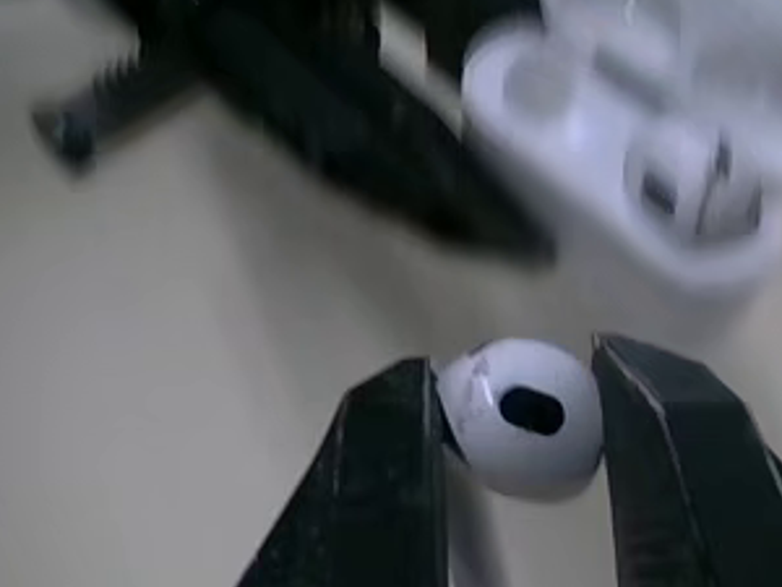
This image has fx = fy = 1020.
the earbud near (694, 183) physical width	2.1 cm
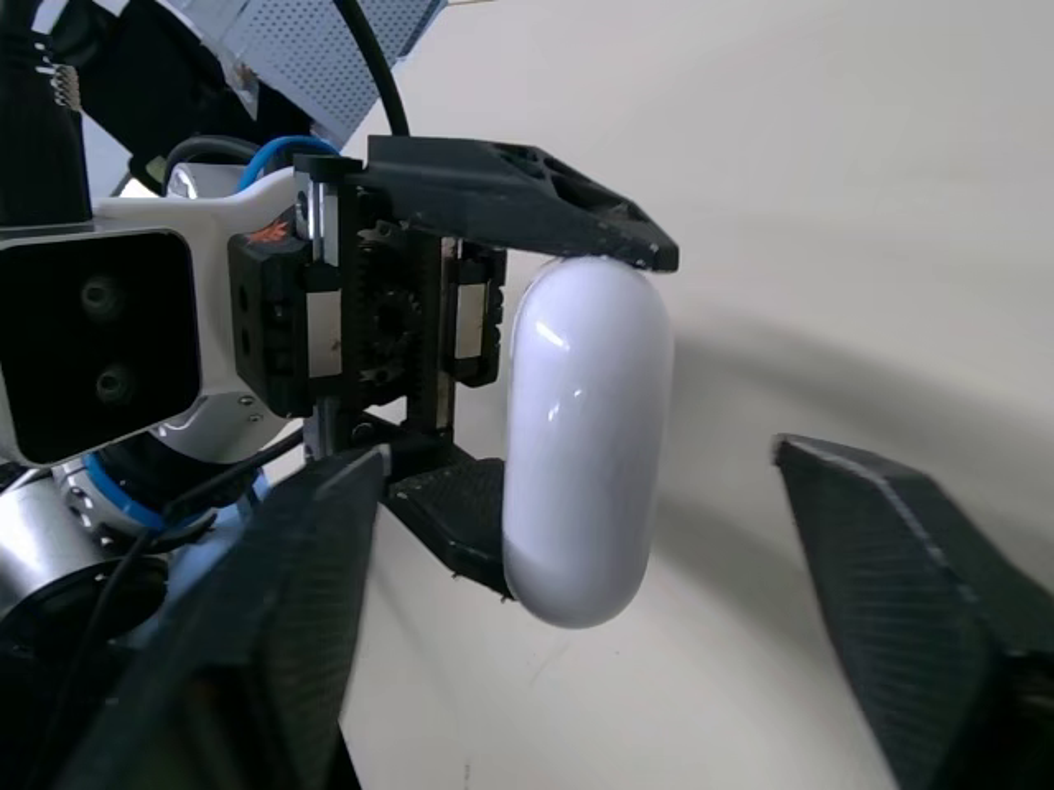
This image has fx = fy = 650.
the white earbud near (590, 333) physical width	2.2 cm
